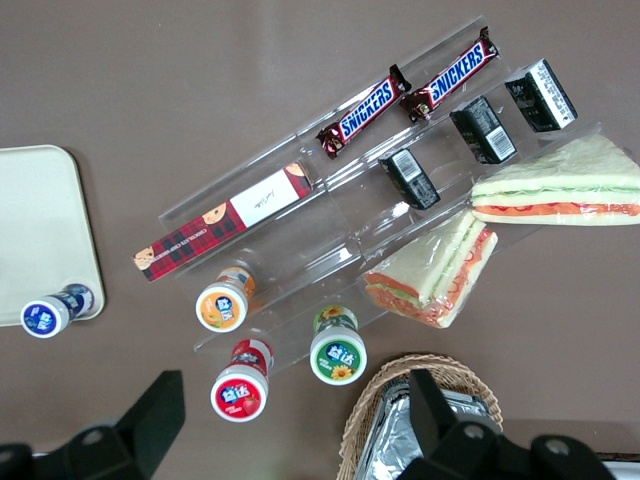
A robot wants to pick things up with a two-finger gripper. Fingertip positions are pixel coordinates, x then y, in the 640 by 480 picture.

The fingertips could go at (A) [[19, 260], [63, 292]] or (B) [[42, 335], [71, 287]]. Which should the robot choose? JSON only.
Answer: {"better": "B", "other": "finger_hits_object"}

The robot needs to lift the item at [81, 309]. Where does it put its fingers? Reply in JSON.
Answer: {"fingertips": [[29, 293], [83, 327]]}

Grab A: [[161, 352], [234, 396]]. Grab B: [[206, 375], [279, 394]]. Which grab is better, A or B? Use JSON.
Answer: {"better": "B", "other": "finger_hits_object"}

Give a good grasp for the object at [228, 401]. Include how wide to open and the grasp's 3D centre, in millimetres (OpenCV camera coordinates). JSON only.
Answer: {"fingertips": [[209, 370], [277, 392]], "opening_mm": 75, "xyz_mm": [-84, 149, 404]}

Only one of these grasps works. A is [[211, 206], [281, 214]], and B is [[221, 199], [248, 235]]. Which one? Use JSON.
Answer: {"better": "B", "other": "finger_hits_object"}

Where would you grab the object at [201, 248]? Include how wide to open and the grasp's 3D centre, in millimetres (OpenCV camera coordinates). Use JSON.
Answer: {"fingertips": [[227, 189], [240, 244]], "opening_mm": 73, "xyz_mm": [-116, -30, 493]}

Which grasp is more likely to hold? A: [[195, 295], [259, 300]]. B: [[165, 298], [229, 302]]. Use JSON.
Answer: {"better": "A", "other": "finger_hits_object"}

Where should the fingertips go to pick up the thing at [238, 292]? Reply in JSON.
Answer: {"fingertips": [[192, 296], [262, 305]]}

